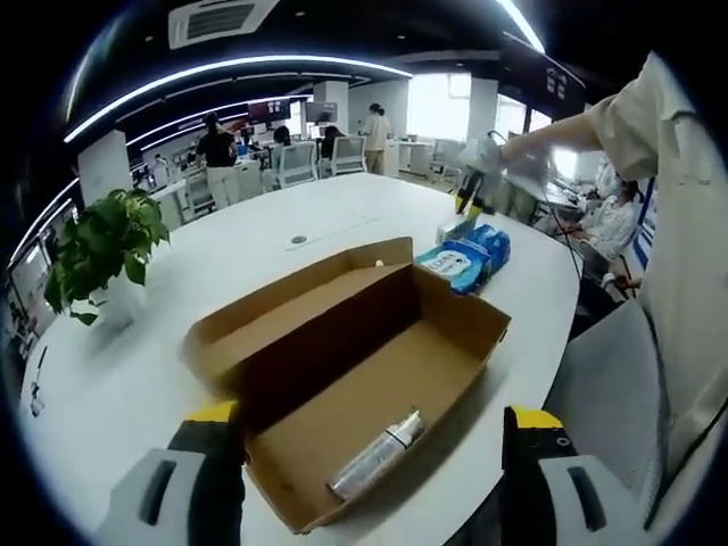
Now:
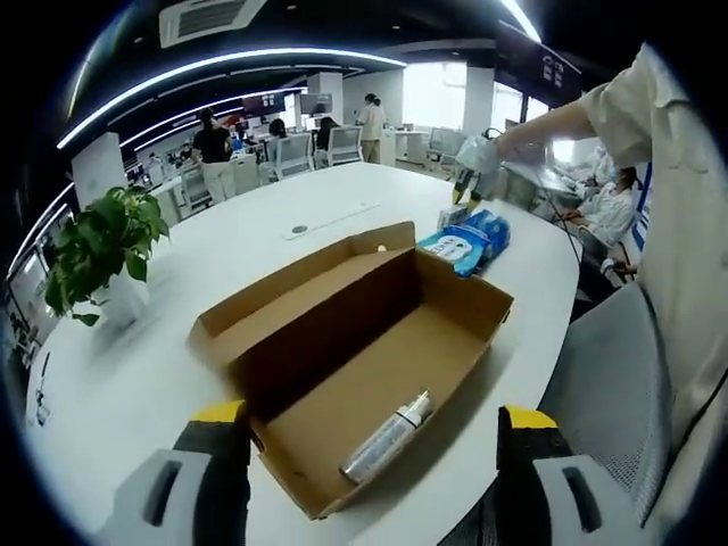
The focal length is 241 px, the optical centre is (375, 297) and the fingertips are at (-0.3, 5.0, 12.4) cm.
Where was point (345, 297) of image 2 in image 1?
[341, 311]
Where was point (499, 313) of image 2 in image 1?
[496, 332]
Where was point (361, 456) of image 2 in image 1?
[348, 473]
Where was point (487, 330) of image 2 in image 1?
[483, 349]
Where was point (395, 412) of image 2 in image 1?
[385, 430]
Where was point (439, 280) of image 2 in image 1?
[436, 297]
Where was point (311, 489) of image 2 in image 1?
[297, 502]
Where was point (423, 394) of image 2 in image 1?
[415, 413]
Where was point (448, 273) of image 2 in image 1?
[445, 290]
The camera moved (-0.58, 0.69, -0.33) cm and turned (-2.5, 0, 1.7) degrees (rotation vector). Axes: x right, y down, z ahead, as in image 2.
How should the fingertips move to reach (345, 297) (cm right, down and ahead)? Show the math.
Same point in image 1: (341, 311)
Lens distortion: small
Corrected for the turn = (341, 311) rotated by (2.5, 0, -1.7) degrees = (341, 301)
Shift in x = 341 - 345 = -4 px, too small to triangulate
Depth by eye ~ 26.8 cm
Right of the camera = (x - centre x) * depth / focal length = (345 - 375) * 26.8 / 241 = -3.3 cm
Down from the camera = (y - centre y) * depth / focal length = (297 - 297) * 26.8 / 241 = 0.0 cm
From the fingertips = (right, down, depth) - fingertips = (-3.3, 0.0, 26.8) - (-0.3, 5.0, 12.4) = (-3.0, -5.0, 14.4) cm
If I closed now, would that point be between the fingertips? no
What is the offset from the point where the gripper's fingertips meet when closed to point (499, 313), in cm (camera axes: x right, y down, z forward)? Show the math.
Same point in image 1: (496, 332)
Lens distortion: small
Corrected for the turn = (496, 332) rotated by (2.5, 0, -1.7) degrees = (496, 318)
Shift in y = 318 - 313 = 5 px, too small to triangulate
Depth by eye ~ 27.0 cm
Right of the camera ~ 15.5 cm
Down from the camera ~ 2.0 cm
From the fingertips = (right, down, depth) - fingertips = (15.5, 2.0, 27.0) - (-0.3, 5.0, 12.4) = (15.8, -3.0, 14.6) cm
If I closed now, would that point be between the fingertips? no
